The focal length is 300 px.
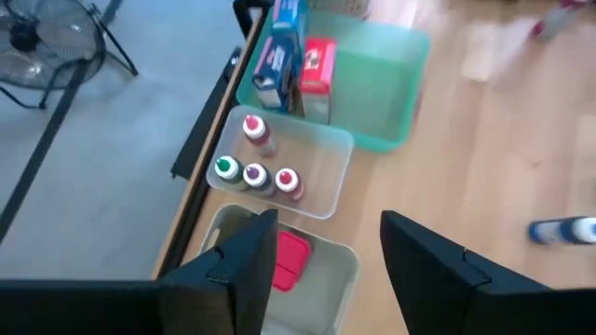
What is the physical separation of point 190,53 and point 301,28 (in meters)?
1.318

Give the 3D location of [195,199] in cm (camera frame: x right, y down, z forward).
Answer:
(-16.3, 4.5, 46.6)

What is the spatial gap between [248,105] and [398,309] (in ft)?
1.191

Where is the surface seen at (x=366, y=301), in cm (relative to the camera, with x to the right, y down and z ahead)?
(9.3, 18.6, 42.5)

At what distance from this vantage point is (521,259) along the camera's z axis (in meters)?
0.421

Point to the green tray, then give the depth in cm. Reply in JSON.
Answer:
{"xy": [396, 84], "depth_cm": 50.4}

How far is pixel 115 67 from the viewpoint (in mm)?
1558

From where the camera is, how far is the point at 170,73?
59.97 inches

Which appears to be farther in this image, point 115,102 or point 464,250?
point 115,102

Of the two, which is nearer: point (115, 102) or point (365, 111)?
point (365, 111)

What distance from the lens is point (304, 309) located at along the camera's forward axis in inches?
16.89

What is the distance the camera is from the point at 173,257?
1.459 ft

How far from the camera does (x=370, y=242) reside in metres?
0.444

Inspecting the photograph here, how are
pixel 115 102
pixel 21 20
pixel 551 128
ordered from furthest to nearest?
pixel 115 102, pixel 21 20, pixel 551 128

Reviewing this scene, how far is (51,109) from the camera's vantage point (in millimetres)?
1527

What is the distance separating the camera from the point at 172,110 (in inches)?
57.83

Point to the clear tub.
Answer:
(320, 190)

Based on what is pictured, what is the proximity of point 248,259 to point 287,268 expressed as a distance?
31.2 cm

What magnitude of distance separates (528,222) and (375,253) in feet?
0.739
